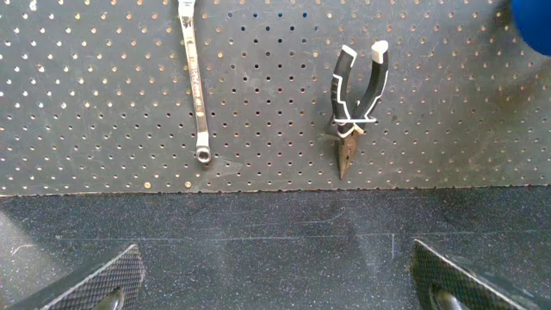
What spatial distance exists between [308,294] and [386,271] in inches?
3.11

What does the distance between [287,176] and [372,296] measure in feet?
0.546

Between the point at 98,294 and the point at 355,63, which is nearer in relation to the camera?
the point at 98,294

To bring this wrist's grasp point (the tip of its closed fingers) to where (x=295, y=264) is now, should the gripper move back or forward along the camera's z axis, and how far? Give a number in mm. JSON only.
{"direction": "forward", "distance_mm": 173}

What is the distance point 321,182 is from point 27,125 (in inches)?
14.29

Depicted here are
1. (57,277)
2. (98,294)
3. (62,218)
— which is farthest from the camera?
(62,218)

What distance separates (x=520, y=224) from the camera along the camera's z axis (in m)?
0.311

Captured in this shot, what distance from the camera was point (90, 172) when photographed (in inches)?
13.84

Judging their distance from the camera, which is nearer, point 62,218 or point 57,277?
point 57,277

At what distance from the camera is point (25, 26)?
0.943 feet

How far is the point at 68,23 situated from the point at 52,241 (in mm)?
231

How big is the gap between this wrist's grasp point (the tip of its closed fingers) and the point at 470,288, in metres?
0.057

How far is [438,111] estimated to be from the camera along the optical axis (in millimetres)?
328

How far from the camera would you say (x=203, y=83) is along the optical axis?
12.34 inches

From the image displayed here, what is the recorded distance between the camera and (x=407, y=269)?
262mm

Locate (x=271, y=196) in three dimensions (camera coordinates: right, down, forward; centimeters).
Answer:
(0.3, 5.2, 35.8)

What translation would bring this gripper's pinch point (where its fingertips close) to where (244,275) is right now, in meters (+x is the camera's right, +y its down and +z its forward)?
(-0.023, 0.076, 0.163)

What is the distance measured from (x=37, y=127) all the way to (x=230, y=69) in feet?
0.790

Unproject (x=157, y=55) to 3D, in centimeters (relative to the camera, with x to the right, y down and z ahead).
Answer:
(-12.1, -10.9, 30.1)

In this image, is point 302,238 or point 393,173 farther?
point 393,173

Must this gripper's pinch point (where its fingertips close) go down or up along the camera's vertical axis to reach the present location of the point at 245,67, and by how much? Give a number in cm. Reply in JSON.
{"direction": "up", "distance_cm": 13.3}

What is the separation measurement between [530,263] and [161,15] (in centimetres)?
44.1

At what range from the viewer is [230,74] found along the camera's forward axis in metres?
0.310

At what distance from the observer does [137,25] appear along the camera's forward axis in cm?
28.9

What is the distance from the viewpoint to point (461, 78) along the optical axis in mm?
315

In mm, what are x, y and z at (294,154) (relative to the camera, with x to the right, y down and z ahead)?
(30, -2, 348)

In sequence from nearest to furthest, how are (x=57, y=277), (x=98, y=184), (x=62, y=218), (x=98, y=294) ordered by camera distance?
(x=98, y=294) < (x=57, y=277) < (x=62, y=218) < (x=98, y=184)
